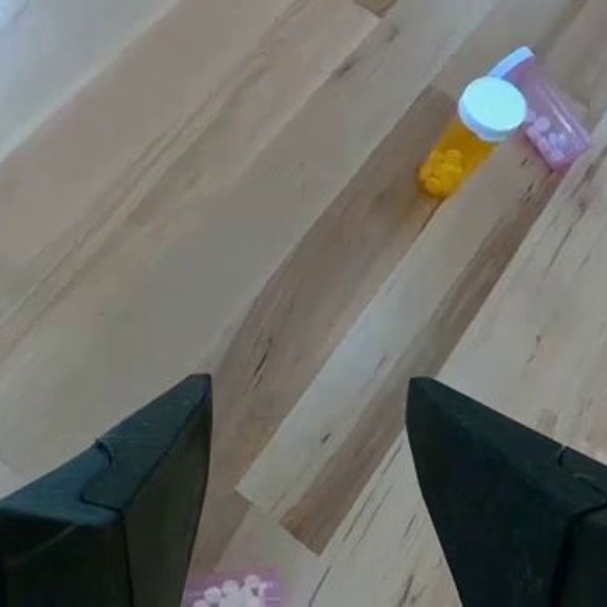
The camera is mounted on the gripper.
If the goal is to get the orange-yellow bottle near (489, 118) nearer the photo's vertical midline, should I tap its left or right side? -> Right.
Sweeping left in the camera image, does the gripper travel away from or toward the orange-yellow bottle near (489, 118)? -> Away from.
Judged from the camera's view, is the sentence 'the pink bottle near (557, 134) is not on the gripper's left' false or true? -> True.
